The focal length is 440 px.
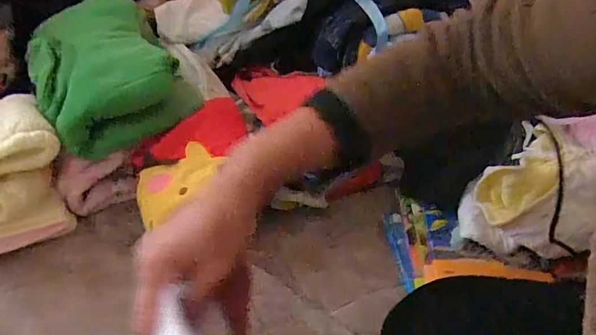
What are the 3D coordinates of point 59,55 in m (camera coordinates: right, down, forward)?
(-0.281, -0.134, 0.546)

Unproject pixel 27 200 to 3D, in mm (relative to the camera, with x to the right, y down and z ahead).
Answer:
(-286, 35, 498)

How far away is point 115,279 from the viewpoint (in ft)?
1.640

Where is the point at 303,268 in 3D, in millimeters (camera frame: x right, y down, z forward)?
(8, 115, 512)

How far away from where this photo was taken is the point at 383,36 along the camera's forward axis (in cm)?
57.8

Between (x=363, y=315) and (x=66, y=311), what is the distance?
11.85 inches

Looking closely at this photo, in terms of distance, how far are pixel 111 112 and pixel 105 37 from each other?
4.43 inches

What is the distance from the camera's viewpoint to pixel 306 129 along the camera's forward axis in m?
0.337

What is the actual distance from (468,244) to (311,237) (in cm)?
18.7

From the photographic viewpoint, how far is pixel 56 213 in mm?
522

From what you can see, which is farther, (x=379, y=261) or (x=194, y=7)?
(x=194, y=7)

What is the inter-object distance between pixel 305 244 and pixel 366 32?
0.944 ft

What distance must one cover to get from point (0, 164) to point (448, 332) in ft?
1.512

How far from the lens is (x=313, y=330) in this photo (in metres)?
0.454

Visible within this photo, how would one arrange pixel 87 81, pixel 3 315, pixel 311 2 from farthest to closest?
pixel 311 2 → pixel 87 81 → pixel 3 315

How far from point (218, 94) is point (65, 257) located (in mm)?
285

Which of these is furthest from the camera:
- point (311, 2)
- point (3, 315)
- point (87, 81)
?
point (311, 2)

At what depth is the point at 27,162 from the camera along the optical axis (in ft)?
1.596

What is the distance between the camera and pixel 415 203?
56.2cm

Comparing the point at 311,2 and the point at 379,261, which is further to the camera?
the point at 311,2

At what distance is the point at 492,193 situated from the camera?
19.92 inches

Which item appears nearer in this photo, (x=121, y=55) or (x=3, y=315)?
(x=3, y=315)

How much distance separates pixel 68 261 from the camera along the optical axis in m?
0.514
